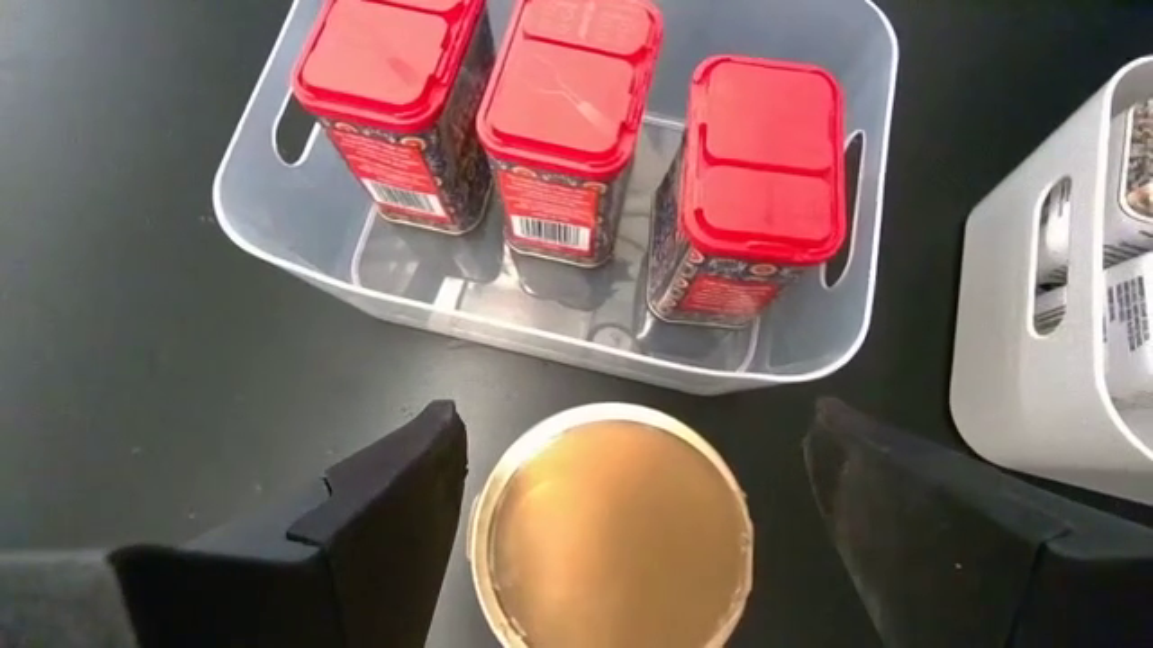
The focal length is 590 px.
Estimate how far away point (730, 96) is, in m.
0.18
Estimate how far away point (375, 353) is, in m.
0.24
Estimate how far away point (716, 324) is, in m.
0.24
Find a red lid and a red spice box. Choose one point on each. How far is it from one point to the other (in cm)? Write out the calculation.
Red lid: at (762, 180), depth ≈ 17.0 cm
Red spice box: at (562, 108), depth ≈ 17.4 cm
Gap across the image ≈ 6.3 cm
Depth gap = 17.4 - 17.0 = 0.4 cm
Straight-line distance = √(gap across the image² + depth gap²) = √(6.3² + 0.4²) = 6.3 cm
